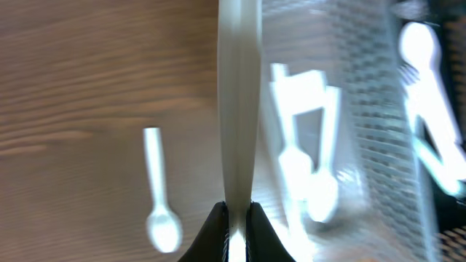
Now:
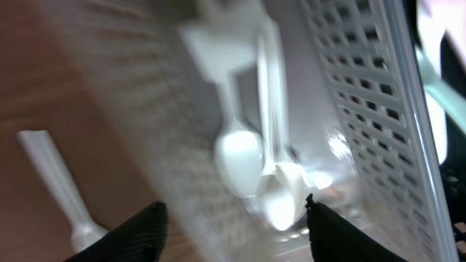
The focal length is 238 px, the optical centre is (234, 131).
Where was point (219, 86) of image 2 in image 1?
[289, 120]
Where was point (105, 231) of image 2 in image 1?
[175, 216]
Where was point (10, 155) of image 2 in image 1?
[126, 142]
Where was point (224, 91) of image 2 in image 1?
[291, 124]
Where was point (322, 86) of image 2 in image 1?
[352, 131]
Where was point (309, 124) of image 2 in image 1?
[341, 155]
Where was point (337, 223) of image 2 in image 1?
on the gripper
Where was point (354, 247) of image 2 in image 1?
on the gripper
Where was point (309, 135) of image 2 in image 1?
[340, 162]
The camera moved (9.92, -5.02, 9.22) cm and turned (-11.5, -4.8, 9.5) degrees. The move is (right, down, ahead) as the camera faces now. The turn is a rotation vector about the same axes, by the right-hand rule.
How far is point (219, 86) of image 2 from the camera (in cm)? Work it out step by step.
Match in image 1: (289, 120)
Lens distortion: small
Without the rotation = (289, 120) rotated by (11.5, 4.8, -9.5) degrees = (306, 59)
Parallax in x = 306 - 219 = 87 px
Pixels from centre = 306 - 234 = 72 px
Depth = (focal length * move right - pixels from centre * move ahead) / parallax = (238 * 9.92 - 72 * 9.22) / 87 = (2360.96 - 663.84) / 87 = 1697.12 / 87 = 19.5 cm
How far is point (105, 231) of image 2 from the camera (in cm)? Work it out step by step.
Match in image 1: (175, 216)
Lens distortion: small
Without the rotation = (175, 216) rotated by (11.5, 4.8, -9.5) degrees = (208, 171)
Parallax in x = 208 - 105 = 103 px
Pixels from centre = 208 - 234 = -26 px
Depth = (focal length * move right - pixels from centre * move ahead) / parallax = (238 * 9.92 - (-26) * 9.22) / 103 = (2360.96 - (-239.72)) / 103 = 2600.68 / 103 = 25.2 cm
